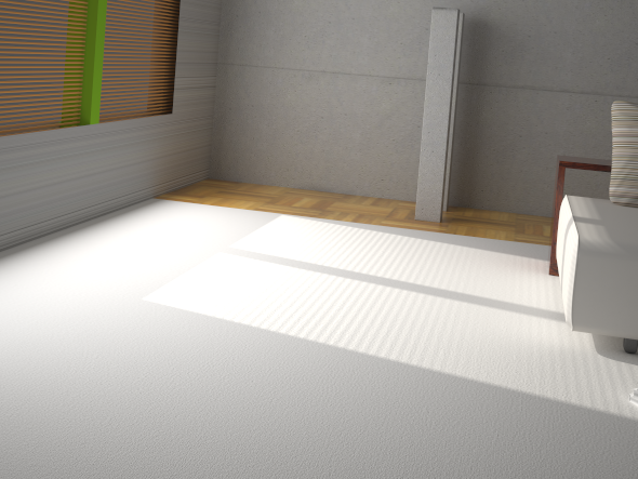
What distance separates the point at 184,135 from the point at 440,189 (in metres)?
2.25

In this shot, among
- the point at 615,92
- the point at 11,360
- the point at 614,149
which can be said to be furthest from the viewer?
the point at 615,92

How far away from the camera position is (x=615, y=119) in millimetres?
5830

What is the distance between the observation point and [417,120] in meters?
8.47

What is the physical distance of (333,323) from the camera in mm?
4635

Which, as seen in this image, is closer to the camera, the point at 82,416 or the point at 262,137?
the point at 82,416

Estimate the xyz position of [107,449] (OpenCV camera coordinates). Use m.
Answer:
(-0.66, 0.64, 3.08)

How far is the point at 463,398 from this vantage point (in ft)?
12.5

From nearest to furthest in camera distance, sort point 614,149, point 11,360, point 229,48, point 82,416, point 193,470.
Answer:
point 193,470 → point 82,416 → point 11,360 → point 614,149 → point 229,48

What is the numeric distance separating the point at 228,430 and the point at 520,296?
2614mm

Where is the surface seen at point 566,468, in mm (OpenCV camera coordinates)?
(795, 727, 3252)

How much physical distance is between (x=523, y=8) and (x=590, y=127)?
1166mm

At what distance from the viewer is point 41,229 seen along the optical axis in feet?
19.4

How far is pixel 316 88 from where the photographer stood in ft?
28.3

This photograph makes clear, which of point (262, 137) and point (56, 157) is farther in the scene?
point (262, 137)

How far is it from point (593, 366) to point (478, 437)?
1121 millimetres

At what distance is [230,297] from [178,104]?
3397 mm

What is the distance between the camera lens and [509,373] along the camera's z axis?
4.14 meters

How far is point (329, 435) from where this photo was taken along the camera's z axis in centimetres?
334

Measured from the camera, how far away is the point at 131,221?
21.9ft

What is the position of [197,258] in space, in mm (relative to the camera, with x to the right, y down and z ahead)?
(-719, 112, 5708)

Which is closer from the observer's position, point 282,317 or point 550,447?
point 550,447

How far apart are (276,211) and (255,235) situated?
3.31ft
